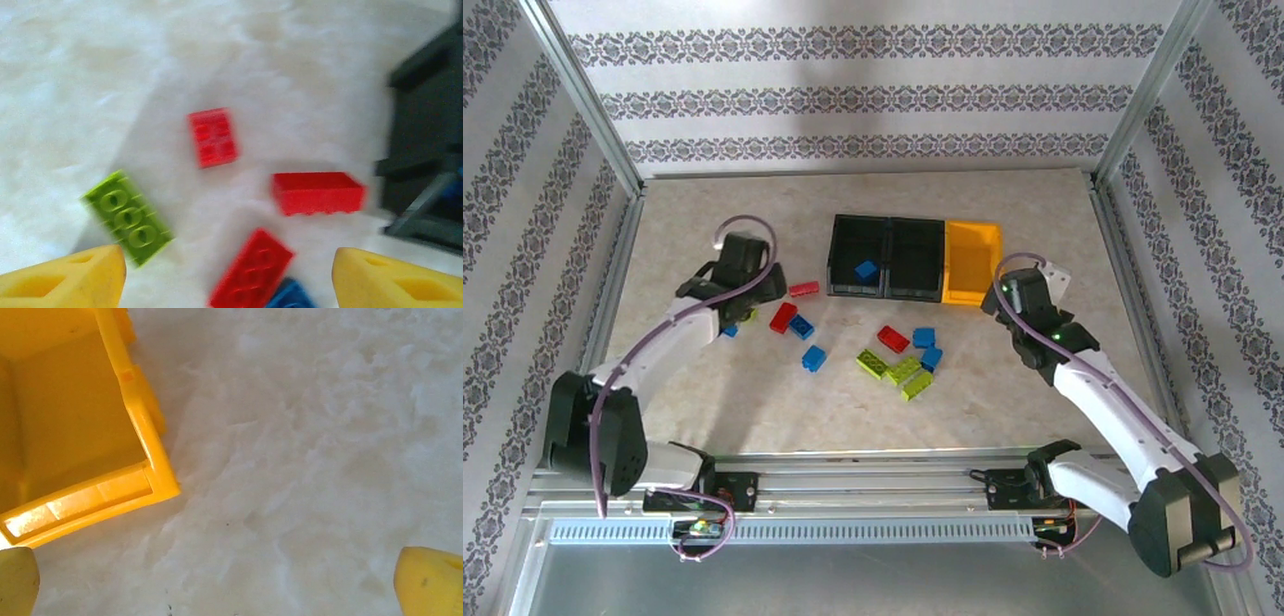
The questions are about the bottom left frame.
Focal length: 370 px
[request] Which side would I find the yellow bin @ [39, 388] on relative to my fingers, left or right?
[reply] Left
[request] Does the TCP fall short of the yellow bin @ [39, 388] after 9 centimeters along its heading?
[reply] Yes
